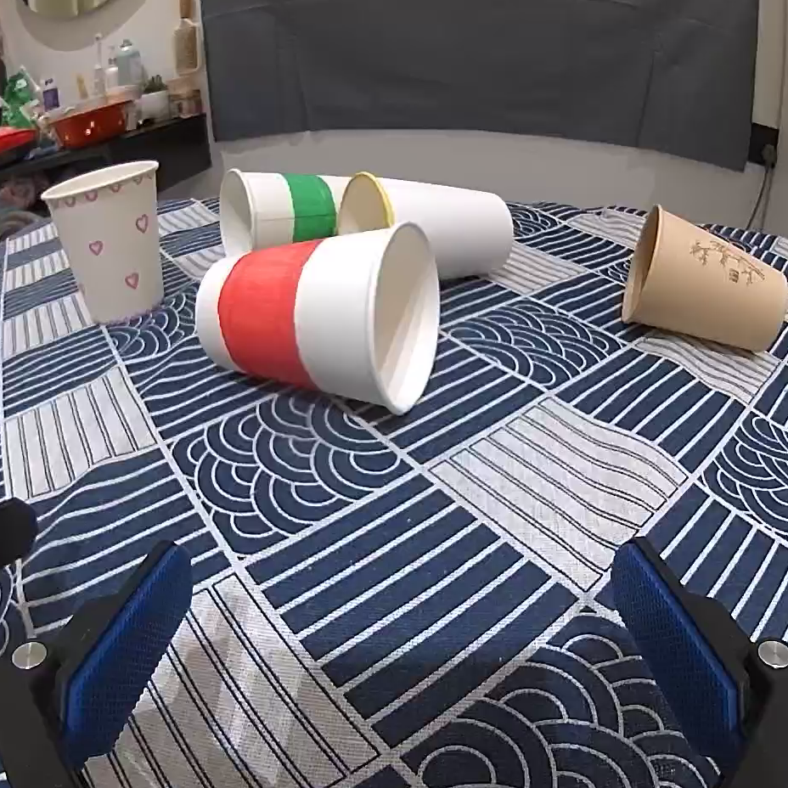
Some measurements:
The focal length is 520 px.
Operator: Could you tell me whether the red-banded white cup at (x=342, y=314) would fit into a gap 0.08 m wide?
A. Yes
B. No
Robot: A
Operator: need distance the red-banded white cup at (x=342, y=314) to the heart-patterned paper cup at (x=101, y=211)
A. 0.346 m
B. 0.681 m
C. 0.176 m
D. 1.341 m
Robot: C
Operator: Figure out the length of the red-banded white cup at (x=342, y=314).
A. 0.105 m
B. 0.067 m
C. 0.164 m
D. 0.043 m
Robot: A
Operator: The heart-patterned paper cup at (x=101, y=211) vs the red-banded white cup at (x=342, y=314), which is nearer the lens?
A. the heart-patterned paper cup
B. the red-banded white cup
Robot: B
